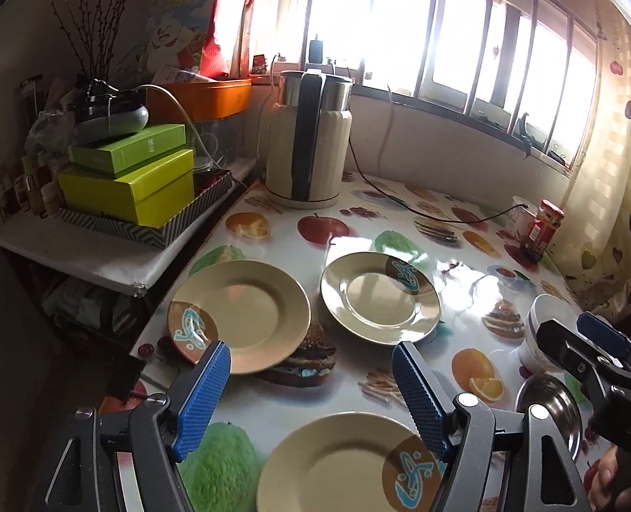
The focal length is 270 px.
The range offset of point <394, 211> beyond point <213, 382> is 0.434 metres.
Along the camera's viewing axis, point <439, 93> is 0.574 metres out.
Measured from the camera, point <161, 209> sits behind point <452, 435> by 0.317 metres.
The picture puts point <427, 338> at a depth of 0.284 metres.
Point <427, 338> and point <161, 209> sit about 0.421 metres from each other.
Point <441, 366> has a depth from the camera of 0.254 metres.
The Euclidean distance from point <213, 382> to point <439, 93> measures 0.781 metres.
